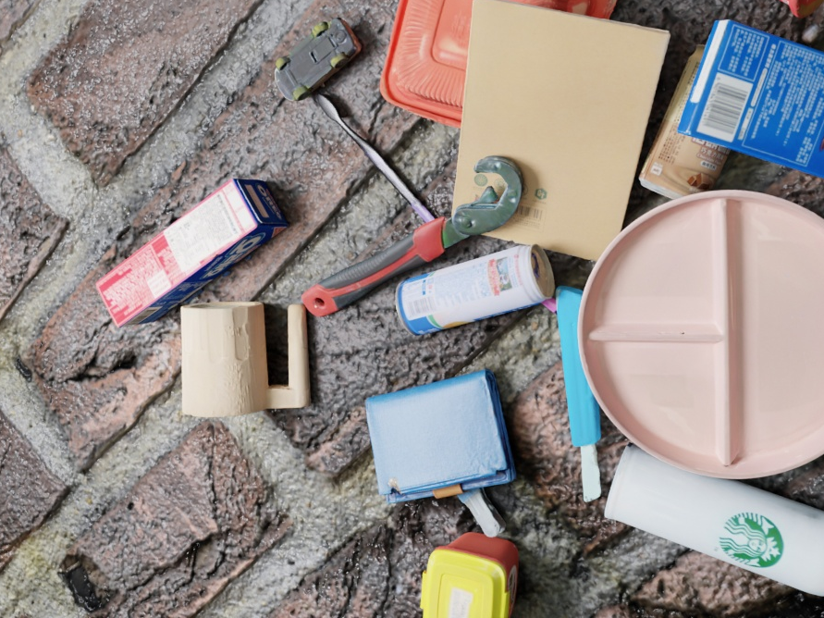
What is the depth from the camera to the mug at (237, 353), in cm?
83.7
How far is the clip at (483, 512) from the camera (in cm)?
79.4
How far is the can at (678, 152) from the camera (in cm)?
66.9
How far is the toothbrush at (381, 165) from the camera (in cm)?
79.5
